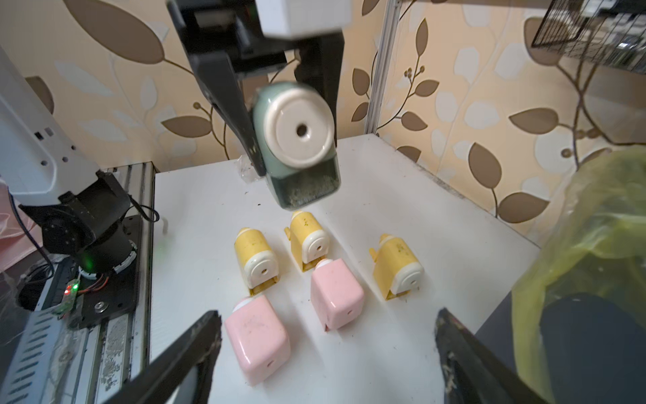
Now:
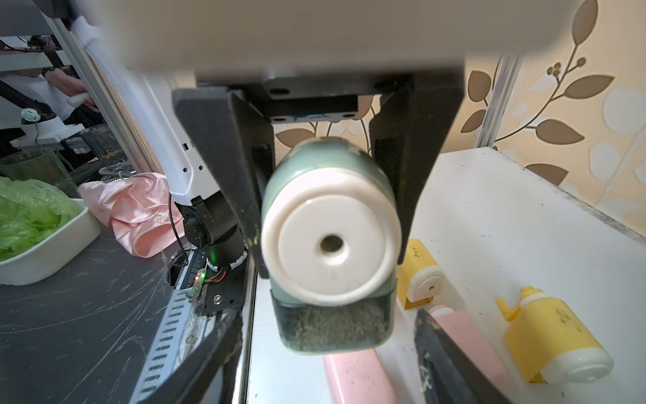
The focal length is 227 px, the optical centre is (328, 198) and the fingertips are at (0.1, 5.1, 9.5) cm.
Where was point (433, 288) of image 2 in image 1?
[320, 248]
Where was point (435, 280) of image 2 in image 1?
[321, 241]
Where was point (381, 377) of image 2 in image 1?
[273, 320]
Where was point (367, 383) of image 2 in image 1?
[262, 329]
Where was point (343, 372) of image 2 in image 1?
[242, 327]
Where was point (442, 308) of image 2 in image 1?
[325, 260]
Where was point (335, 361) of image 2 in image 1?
[235, 322]
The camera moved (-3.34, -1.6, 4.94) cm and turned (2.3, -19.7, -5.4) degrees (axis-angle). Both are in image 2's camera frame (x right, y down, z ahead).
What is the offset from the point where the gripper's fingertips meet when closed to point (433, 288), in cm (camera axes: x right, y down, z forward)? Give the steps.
Same point in image 1: (320, 248)
Lens distortion: small
Without the rotation = (320, 248) rotated by (-2.3, 19.7, 5.4) degrees = (395, 263)
Shift in x = 395 - 433 = -38 px
Pixels from centre = 395 - 328 = 67 px
Depth = (focal length * move right - pixels from centre * move ahead) / shift = (227 * (-3.34) - 67 * 4.94) / (-38) = (-758.18 - 330.98) / (-38) = -1089.16 / (-38) = 28.7 cm
Right of the camera: about 13.3 cm
Down from the camera: about 10.7 cm
From the fingertips = (right, down, depth) - fingertips = (13.3, 10.7, 28.7) - (0.1, 5.1, 9.5) = (13.2, 5.6, 19.2) cm
Between the fingers? no
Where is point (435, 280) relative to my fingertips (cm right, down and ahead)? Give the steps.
Same point in image 1: (321, 241)
Lens distortion: small
Without the rotation = (321, 241) rotated by (-2.3, 19.7, 5.4) degrees = (397, 256)
Shift in x = 397 - 435 = -38 px
Pixels from centre = 397 - 328 = 69 px
Depth = (focal length * move right - pixels from centre * move ahead) / shift = (227 * (-3.34) - 69 * 4.94) / (-38) = (-758.18 - 340.86) / (-38) = -1099.04 / (-38) = 28.9 cm
Right of the camera: about 13.6 cm
Down from the camera: about 9.8 cm
From the fingertips = (right, down, depth) - fingertips = (13.6, 9.8, 28.9) - (0.1, 5.1, 9.5) = (13.5, 4.7, 19.4) cm
Between the fingers? no
